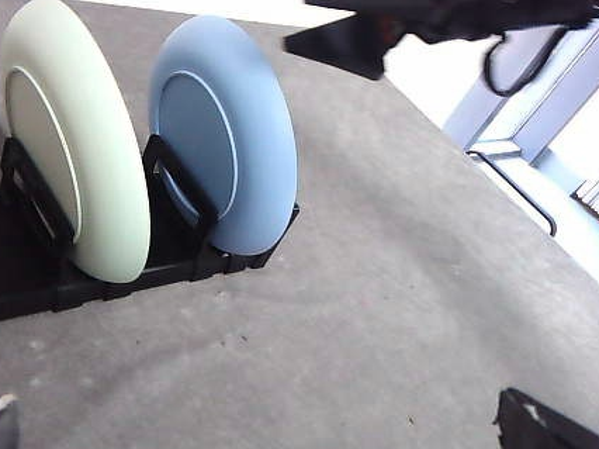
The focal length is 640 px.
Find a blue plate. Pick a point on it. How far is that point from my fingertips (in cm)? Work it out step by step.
Where the fingertips would meet: at (264, 411), depth ~ 12.3 cm
Blue plate: at (218, 110), depth ~ 47.2 cm
Ahead = object depth - fingertip depth = 47.2 - 12.3 = 34.9 cm
Right of the fingertips ~ -3.1 cm
Down from the fingertips ~ -13.9 cm
Total distance = sqrt(ahead**2 + right**2 + down**2) = sqrt(34.9**2 + (-3.1)**2 + (-13.9)**2) = 37.7 cm
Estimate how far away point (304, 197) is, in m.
0.745
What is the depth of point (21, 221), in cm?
50.6
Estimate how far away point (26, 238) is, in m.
0.503
